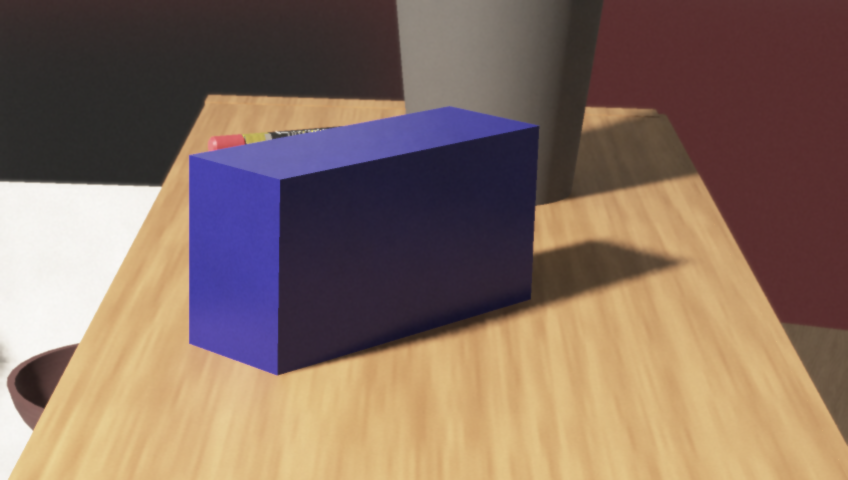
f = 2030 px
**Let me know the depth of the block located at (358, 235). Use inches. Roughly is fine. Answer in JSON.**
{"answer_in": 21}

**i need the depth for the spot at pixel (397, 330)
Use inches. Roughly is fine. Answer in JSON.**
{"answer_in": 22}

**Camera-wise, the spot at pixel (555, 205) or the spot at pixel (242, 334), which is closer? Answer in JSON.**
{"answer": "spot at pixel (242, 334)"}

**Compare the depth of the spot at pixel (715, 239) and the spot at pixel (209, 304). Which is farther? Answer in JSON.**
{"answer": "spot at pixel (715, 239)"}

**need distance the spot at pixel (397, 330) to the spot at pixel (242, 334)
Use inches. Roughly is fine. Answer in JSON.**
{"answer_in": 2}

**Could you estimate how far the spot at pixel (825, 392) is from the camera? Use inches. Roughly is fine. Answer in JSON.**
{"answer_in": 180}

